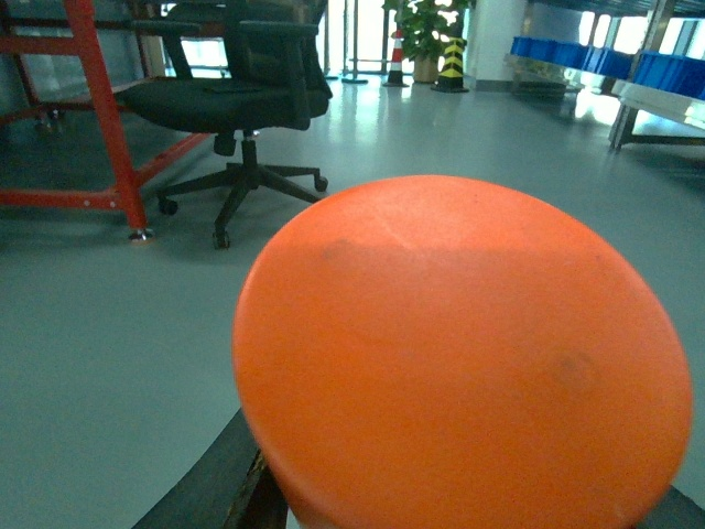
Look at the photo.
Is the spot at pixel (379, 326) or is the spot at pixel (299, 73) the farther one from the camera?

spot at pixel (299, 73)

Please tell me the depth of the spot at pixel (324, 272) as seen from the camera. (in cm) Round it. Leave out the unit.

8

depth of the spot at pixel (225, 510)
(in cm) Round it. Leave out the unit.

6

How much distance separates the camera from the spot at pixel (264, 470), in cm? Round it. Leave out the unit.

7

